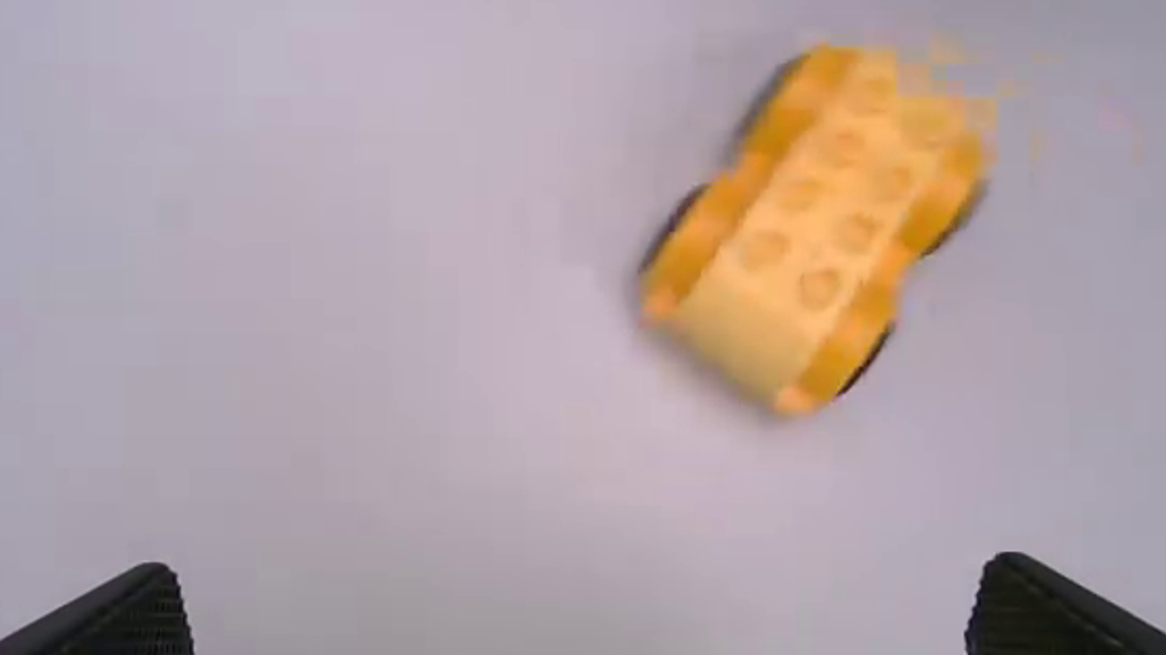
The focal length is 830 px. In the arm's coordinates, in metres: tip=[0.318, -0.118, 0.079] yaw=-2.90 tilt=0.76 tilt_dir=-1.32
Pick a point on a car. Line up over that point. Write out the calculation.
Car: at (813, 226)
Spot straight below the gripper: (584, 582)
Error right in the picture: about 0.052 m
Error up in the picture: about 0.079 m
Picture right, in the arm's axes = (cos(yaw), sin(yaw)) = (cos(-2.90), sin(-2.90)) = (-0.971, -0.239)
Picture up, in the arm's axes = (-sin(yaw), cos(yaw)) = (0.239, -0.971)
Move = error right * picture right + error up * picture up = 0.052 * (-0.971, -0.239) + 0.079 * (0.239, -0.971) = (-0.032, -0.089) m
Goal = tip + move = (0.318, -0.118) + (-0.032, -0.089) = (0.286, -0.207) m
Length of the move = sqrt((-0.032)^2 + (-0.089)^2) = 0.095 m
Already lined up (within 0.02 m)? 0.095 >= 0.02, so no
